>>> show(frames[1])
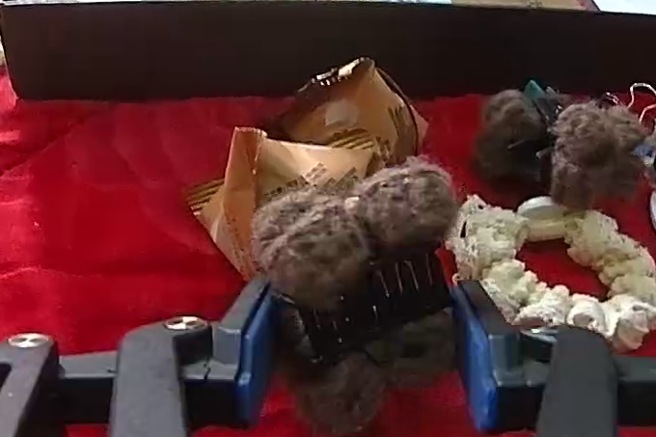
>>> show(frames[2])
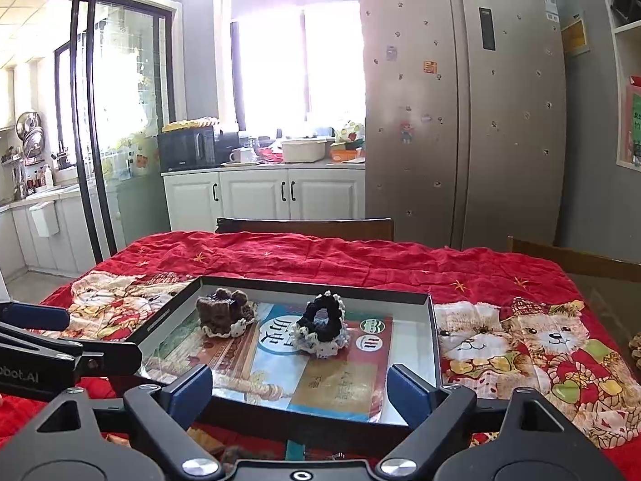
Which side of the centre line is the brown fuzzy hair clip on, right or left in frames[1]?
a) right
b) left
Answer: a) right
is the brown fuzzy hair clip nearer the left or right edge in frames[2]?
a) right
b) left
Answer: b) left
